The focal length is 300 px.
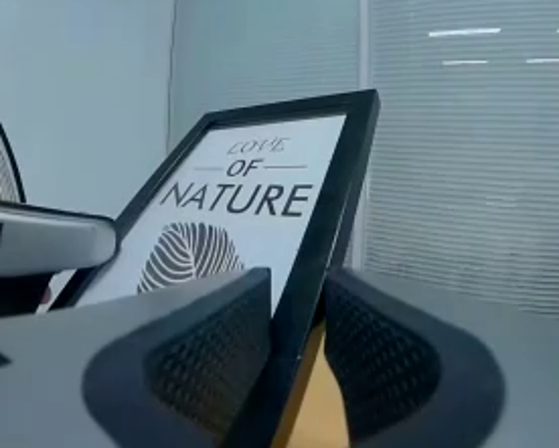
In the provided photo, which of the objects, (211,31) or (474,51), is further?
(211,31)

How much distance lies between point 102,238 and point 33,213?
39 mm

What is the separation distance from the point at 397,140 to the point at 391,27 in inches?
16.28

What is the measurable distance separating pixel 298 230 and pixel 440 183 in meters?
0.993

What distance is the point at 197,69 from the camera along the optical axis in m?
1.371

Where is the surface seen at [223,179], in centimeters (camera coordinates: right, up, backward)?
(-2.9, 2.2, -15.9)

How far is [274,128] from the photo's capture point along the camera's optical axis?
16.3cm

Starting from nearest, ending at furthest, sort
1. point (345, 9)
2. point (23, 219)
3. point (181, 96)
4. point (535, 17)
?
1. point (23, 219)
2. point (535, 17)
3. point (345, 9)
4. point (181, 96)

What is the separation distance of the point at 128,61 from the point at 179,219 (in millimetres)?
1687

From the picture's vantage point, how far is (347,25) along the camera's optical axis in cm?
95.2

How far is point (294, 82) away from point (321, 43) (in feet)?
0.626

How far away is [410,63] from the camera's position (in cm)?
88.8

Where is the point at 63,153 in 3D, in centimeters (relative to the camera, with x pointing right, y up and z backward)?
(-103.7, 26.9, -129.1)

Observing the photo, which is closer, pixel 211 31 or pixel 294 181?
pixel 294 181

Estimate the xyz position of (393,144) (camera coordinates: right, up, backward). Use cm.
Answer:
(40.4, 26.0, -100.9)

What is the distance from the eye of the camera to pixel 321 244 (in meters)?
0.129

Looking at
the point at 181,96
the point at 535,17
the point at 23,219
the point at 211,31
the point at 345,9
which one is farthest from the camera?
the point at 181,96

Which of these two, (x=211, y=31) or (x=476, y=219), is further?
(x=211, y=31)

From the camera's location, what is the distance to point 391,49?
902mm

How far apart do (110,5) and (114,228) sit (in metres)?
1.726

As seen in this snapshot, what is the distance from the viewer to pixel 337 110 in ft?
0.495

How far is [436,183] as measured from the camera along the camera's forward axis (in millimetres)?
973

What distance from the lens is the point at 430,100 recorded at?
896mm
